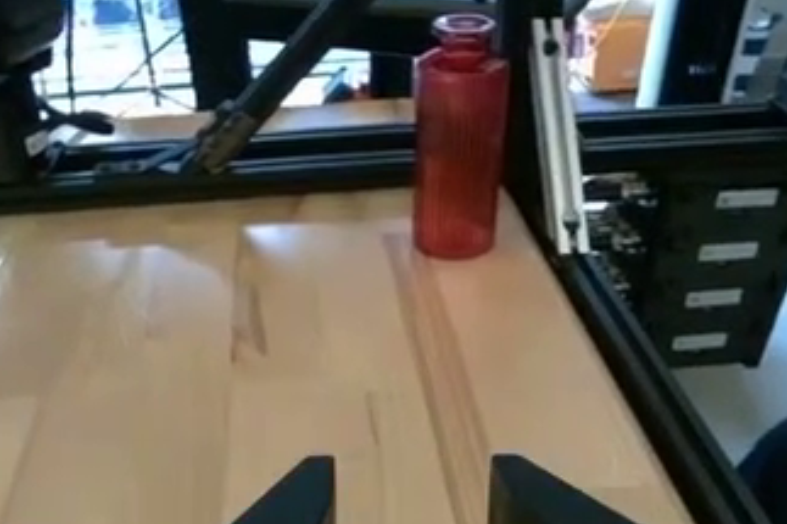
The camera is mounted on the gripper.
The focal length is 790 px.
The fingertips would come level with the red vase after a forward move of thirty-six centimetres.
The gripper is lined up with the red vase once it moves six centimetres to the right and five centimetres up.
